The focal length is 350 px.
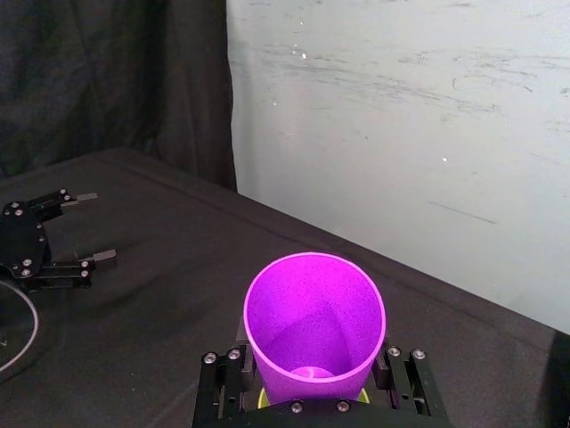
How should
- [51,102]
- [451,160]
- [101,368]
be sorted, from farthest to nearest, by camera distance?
1. [51,102]
2. [451,160]
3. [101,368]

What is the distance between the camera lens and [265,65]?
785 mm

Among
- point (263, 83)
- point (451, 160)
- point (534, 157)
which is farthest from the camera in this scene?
point (263, 83)

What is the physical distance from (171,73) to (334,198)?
1.507ft

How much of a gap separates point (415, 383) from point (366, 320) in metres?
0.033

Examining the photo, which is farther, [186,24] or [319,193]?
[319,193]

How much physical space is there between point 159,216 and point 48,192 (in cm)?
23.1

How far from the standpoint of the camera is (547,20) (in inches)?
17.77

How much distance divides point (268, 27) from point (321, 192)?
0.375m

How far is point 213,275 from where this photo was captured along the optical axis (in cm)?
42.9

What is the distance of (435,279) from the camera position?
0.419m

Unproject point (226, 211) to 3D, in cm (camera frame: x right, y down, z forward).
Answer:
(-9.7, -1.2, 55.2)

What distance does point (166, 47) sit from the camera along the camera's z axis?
0.741 m

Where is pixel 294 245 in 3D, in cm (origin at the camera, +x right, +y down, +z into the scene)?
(0.8, 3.5, 47.9)

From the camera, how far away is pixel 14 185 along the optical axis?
2.042 feet

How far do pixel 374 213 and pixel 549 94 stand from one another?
369 millimetres

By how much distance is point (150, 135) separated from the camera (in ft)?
2.695

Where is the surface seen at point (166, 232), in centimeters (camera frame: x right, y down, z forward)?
(-17.5, 1.8, 50.5)

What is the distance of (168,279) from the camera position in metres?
0.423

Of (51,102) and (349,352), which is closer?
(349,352)

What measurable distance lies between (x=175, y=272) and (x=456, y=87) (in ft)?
1.656

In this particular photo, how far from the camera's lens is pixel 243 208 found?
56.3cm

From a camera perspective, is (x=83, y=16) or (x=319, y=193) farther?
(x=319, y=193)
